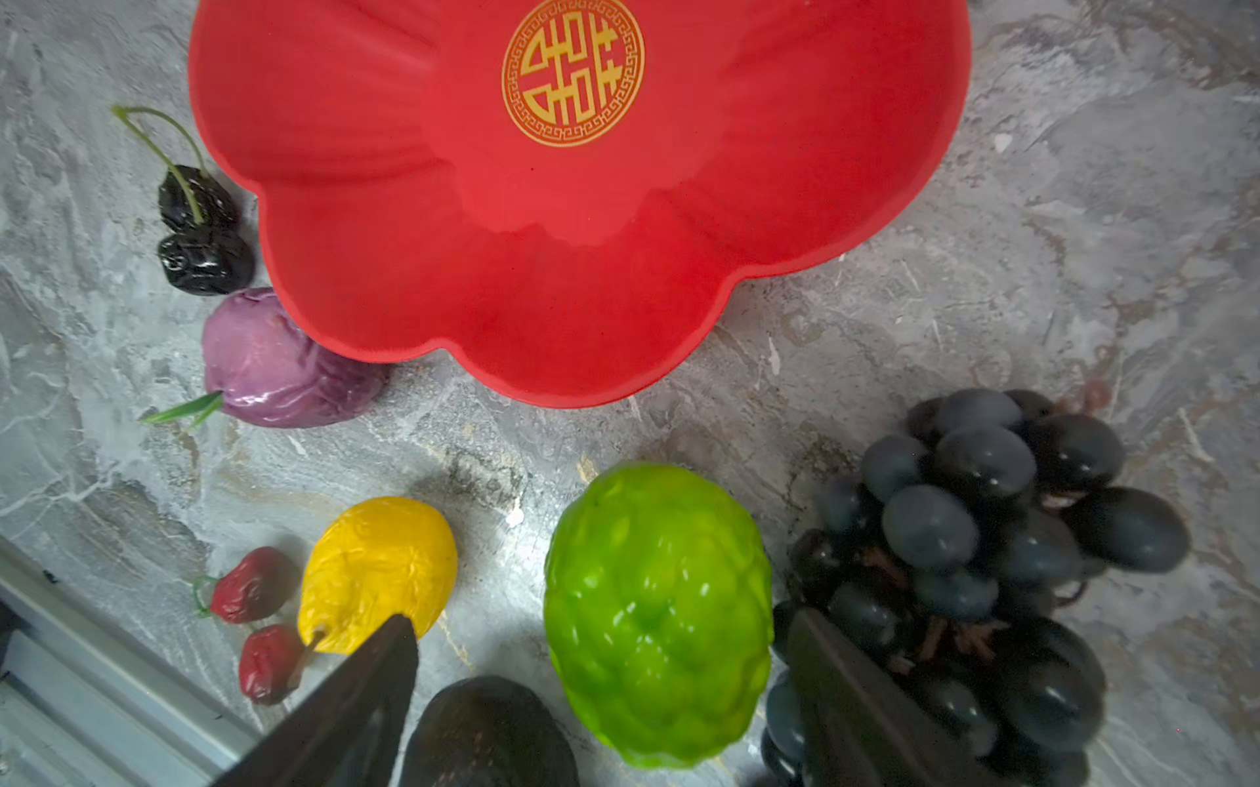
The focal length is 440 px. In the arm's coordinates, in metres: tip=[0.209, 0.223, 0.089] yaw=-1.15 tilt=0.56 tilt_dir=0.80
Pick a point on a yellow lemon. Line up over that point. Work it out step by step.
Yellow lemon: at (382, 566)
Going straight down, the gripper lands at: (605, 613)
Error right in the image ≈ -0.080 m
Error up in the image ≈ -0.002 m
Image right, in the arm's axes = (cos(yaw), sin(yaw)) = (cos(-1.15), sin(-1.15)) = (0.408, -0.913)
Image up, in the arm's axes = (-sin(yaw), cos(yaw)) = (0.913, 0.408)
Move = error right · image right + error up · image up = -0.080 · (0.408, -0.913) + (-0.002) · (0.913, 0.408) = (-0.034, 0.072) m
Target = tip + move = (0.209, 0.223) + (-0.034, 0.072) = (0.175, 0.295) m
Length of the move = √((-0.034)² + 0.072²) = 0.080 m
Lined up to begin with (within 0.02 m)? 0.080 ≥ 0.02, so no
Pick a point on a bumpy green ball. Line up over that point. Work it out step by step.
Bumpy green ball: at (658, 566)
Going straight down, the gripper lands at: (605, 613)
Error right in the image ≈ 0.013 m
Error up in the image ≈ 0.010 m
Image right, in the arm's axes = (cos(yaw), sin(yaw)) = (cos(-1.15), sin(-1.15)) = (0.408, -0.913)
Image up, in the arm's axes = (-sin(yaw), cos(yaw)) = (0.913, 0.408)
Move = error right · image right + error up · image up = 0.013 · (0.408, -0.913) + 0.010 · (0.913, 0.408) = (0.014, -0.008) m
Target = tip + move = (0.209, 0.223) + (0.014, -0.008) = (0.223, 0.215) m
Length of the move = √(0.014² + (-0.008)²) = 0.016 m
Lined up to begin with (within 0.02 m)? 0.016 < 0.02, so yes
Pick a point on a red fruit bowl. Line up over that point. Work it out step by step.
Red fruit bowl: at (527, 178)
Going straight down, the gripper lands at: (605, 613)
Error right in the image ≈ -0.045 m
Error up in the image ≈ 0.135 m
Image right, in the arm's axes = (cos(yaw), sin(yaw)) = (cos(-1.15), sin(-1.15)) = (0.408, -0.913)
Image up, in the arm's axes = (-sin(yaw), cos(yaw)) = (0.913, 0.408)
Move = error right · image right + error up · image up = -0.045 · (0.408, -0.913) + 0.135 · (0.913, 0.408) = (0.105, 0.096) m
Target = tip + move = (0.209, 0.223) + (0.105, 0.096) = (0.314, 0.319) m
Length of the move = √(0.105² + 0.096²) = 0.142 m
Lined up to begin with (within 0.02 m)? 0.142 ≥ 0.02, so no
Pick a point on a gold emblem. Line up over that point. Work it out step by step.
Gold emblem: at (575, 50)
Going straight down, the gripper lands at: (605, 613)
Error right in the image ≈ -0.023 m
Error up in the image ≈ 0.182 m
Image right, in the arm's axes = (cos(yaw), sin(yaw)) = (cos(-1.15), sin(-1.15)) = (0.408, -0.913)
Image up, in the arm's axes = (-sin(yaw), cos(yaw)) = (0.913, 0.408)
Move = error right · image right + error up · image up = -0.023 · (0.408, -0.913) + 0.182 · (0.913, 0.408) = (0.157, 0.095) m
Target = tip + move = (0.209, 0.223) + (0.157, 0.095) = (0.366, 0.318) m
Length of the move = √(0.157² + 0.095²) = 0.184 m
Lined up to begin with (within 0.02 m)? 0.184 ≥ 0.02, so no
